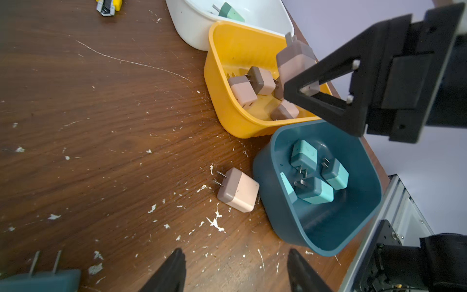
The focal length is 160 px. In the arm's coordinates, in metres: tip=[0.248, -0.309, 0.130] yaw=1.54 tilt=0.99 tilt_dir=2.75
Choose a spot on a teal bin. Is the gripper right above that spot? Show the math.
Teal bin: pixel (268, 202)
Where the gripper would land: (187, 246)
Error right in the picture ≈ 0.098 m
Error up in the picture ≈ 0.048 m
Picture right, in the arm's axes = (cos(yaw), sin(yaw)) = (cos(1.54), sin(1.54)) = (0.031, 1.000)
Picture up, in the arm's axes = (-sin(yaw), cos(yaw)) = (-1.000, 0.031)
Move = error right × picture right + error up × picture up = 0.098 × (0.031, 1.000) + 0.048 × (-1.000, 0.031) = (-0.045, 0.099) m
New position = tip + move = (0.248, -0.309) + (-0.045, 0.099) = (0.203, -0.210) m
Distance to move = √((-0.045)² + 0.099²) = 0.109 m
Lined up (within 0.02 m)? 0.109 ≥ 0.02, so no
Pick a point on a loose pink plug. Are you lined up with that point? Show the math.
Loose pink plug: pixel (239, 190)
Where the gripper would land: (187, 246)
Error right in the picture ≈ 0.052 m
Error up in the picture ≈ 0.059 m
Picture right, in the arm's axes = (cos(yaw), sin(yaw)) = (cos(1.54), sin(1.54)) = (0.031, 1.000)
Picture up, in the arm's axes = (-sin(yaw), cos(yaw)) = (-1.000, 0.031)
Move = error right × picture right + error up × picture up = 0.052 × (0.031, 1.000) + 0.059 × (-1.000, 0.031) = (-0.057, 0.054) m
New position = tip + move = (0.248, -0.309) + (-0.057, 0.054) = (0.191, -0.255) m
Distance to move = √((-0.057)² + 0.054²) = 0.079 m
Lined up (within 0.02 m)? 0.079 ≥ 0.02, so no
